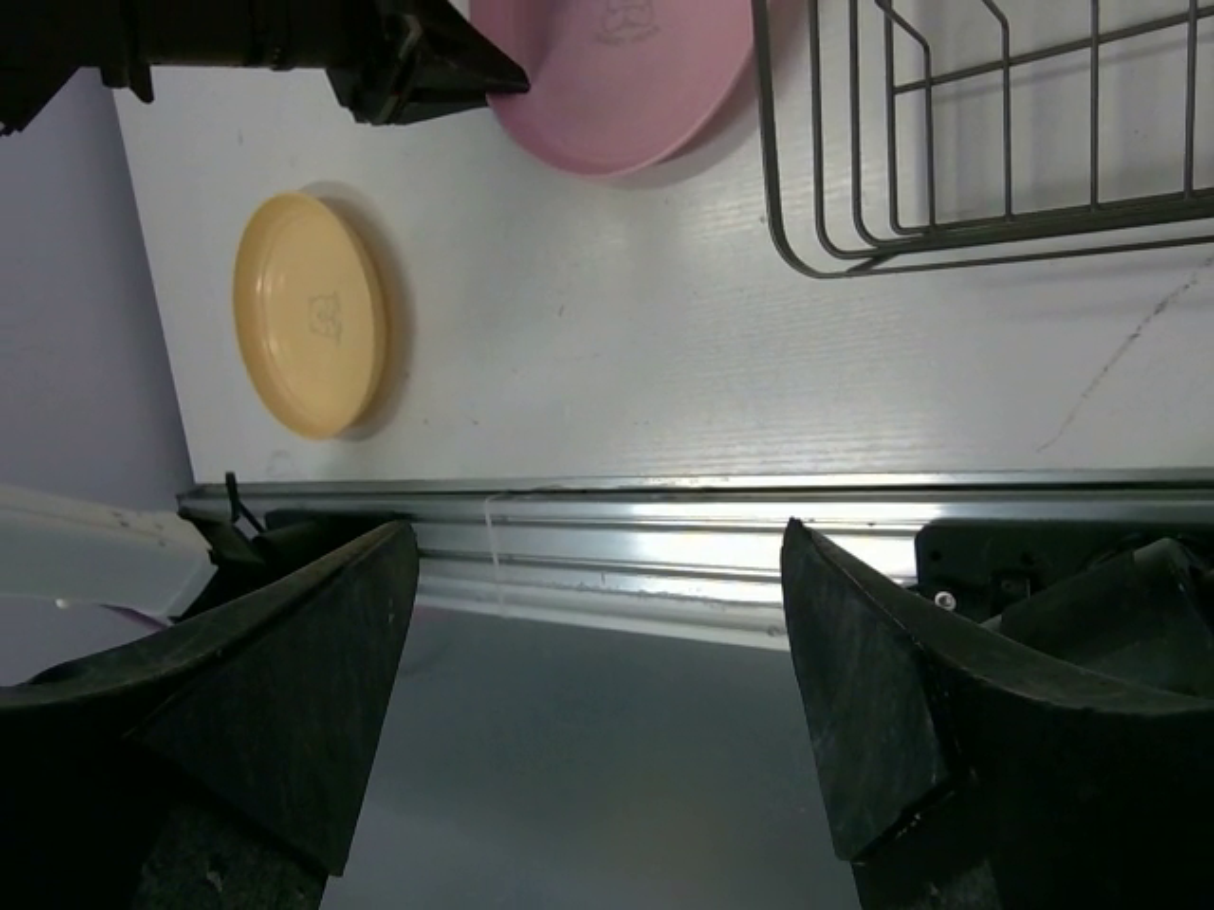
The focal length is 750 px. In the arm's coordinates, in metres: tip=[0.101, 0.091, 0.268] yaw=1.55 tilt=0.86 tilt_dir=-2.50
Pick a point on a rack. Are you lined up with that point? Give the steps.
Rack: at (955, 80)
Spot straight below the gripper: (936, 385)
Error right in the image ≈ -0.003 m
Error up in the image ≈ 0.136 m
Image right, in the arm's axes = (cos(yaw), sin(yaw)) = (cos(1.55), sin(1.55)) = (0.021, 1.000)
Image up, in the arm's axes = (-sin(yaw), cos(yaw)) = (-1.000, 0.021)
Move = error right × image right + error up × image up = -0.003 × (0.021, 1.000) + 0.136 × (-1.000, 0.021) = (-0.136, 0.000) m
Target = tip + move = (0.101, 0.091) + (-0.136, 0.000) = (-0.035, 0.091) m
Distance to move = √((-0.136)² + 0.000²) = 0.136 m
Lined up (within 0.02 m)? 0.136 ≥ 0.02, so no
